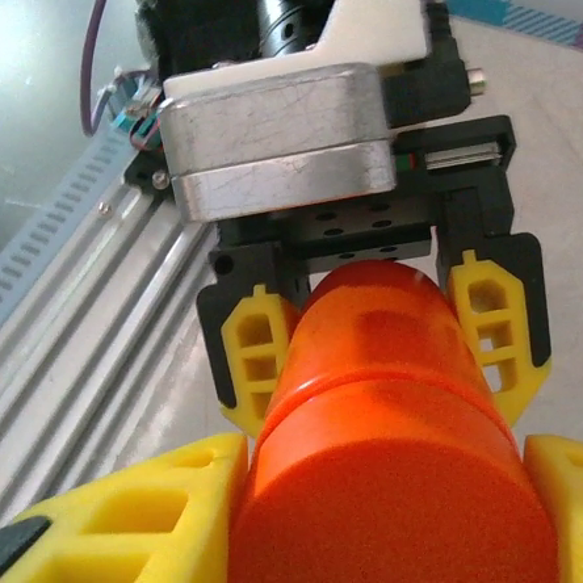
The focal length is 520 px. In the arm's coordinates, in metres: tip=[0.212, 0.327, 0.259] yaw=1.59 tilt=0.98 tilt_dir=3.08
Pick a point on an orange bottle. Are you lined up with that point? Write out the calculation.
Orange bottle: pixel (389, 477)
Going straight down, the gripper lands at: (351, 464)
Error right in the image ≈ 0.002 m
Error up in the image ≈ -0.005 m
Image right, in the arm's axes = (cos(yaw), sin(yaw)) = (cos(1.59), sin(1.59)) = (-0.019, 1.000)
Image up, in the arm's axes = (-sin(yaw), cos(yaw)) = (-1.000, -0.019)
Move = error right × image right + error up × image up = 0.002 × (-0.019, 1.000) + (-0.005) × (-1.000, -0.019) = (0.005, 0.002) m
Goal = tip + move = (0.212, 0.327) + (0.005, 0.002) = (0.217, 0.329) m
Distance to move = √(0.005² + 0.002²) = 0.005 m
Lined up (within 0.02 m)? 0.005 < 0.02, so yes
